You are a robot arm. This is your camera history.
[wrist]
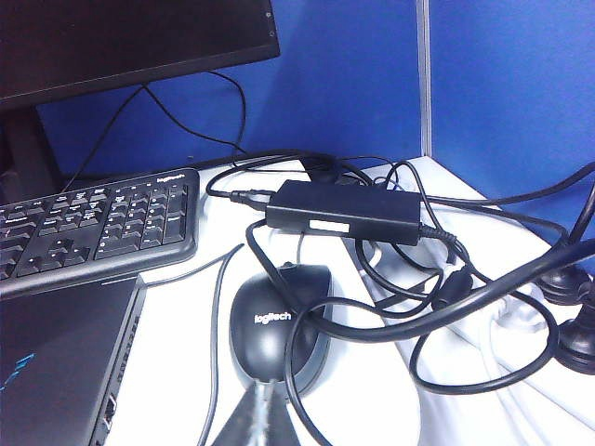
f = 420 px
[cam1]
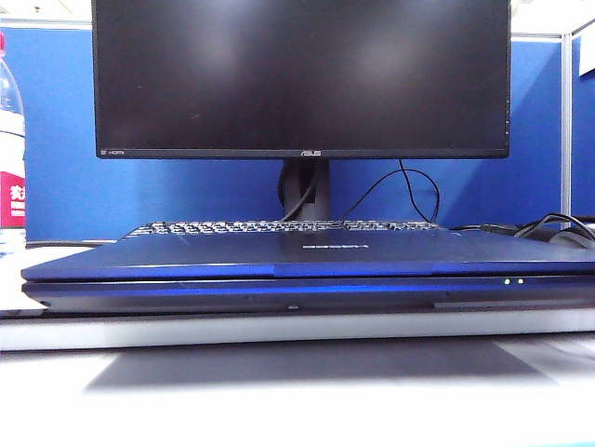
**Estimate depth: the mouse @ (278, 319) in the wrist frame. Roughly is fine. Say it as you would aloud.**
Twenty-three centimetres.

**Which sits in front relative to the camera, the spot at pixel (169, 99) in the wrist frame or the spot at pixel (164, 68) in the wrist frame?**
The spot at pixel (164, 68) in the wrist frame.

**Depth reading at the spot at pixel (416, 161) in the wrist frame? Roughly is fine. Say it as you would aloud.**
Sixty-three centimetres.

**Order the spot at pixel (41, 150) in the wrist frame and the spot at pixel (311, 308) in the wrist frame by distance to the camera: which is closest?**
The spot at pixel (311, 308) in the wrist frame.

